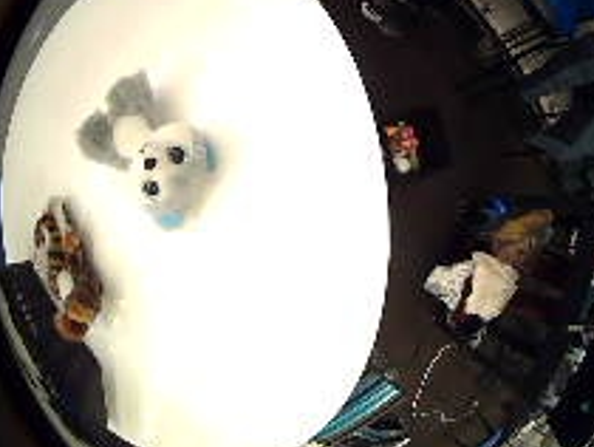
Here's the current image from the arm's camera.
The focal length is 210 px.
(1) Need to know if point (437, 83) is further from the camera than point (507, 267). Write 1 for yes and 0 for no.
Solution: 1
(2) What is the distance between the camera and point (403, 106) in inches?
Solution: It's about 36.3 inches away.
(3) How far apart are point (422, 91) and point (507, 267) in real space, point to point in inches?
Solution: approx 44.1 inches
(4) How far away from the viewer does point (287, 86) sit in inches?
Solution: Looks like 8.3 inches.
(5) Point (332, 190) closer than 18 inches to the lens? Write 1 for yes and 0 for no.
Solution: 1
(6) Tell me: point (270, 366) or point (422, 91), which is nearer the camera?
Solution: Point (270, 366) sits closer.
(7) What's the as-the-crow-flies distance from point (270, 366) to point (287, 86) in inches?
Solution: About 13.3 inches, straight-line.
